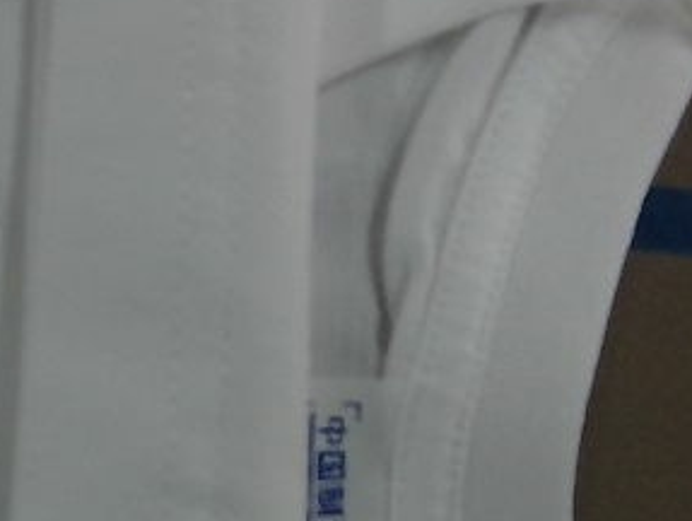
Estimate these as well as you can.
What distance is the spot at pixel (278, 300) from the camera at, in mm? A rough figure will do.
148 mm
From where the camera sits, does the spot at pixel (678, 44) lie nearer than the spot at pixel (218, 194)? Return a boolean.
false
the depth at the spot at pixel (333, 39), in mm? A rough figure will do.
154 mm
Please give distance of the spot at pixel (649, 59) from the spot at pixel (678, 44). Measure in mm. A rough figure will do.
6 mm
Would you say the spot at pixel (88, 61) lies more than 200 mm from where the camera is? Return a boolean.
false
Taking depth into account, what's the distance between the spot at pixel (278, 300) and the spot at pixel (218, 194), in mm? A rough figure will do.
16 mm
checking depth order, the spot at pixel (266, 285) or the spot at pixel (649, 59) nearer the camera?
the spot at pixel (266, 285)
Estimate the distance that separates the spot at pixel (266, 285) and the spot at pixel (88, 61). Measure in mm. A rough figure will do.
38 mm
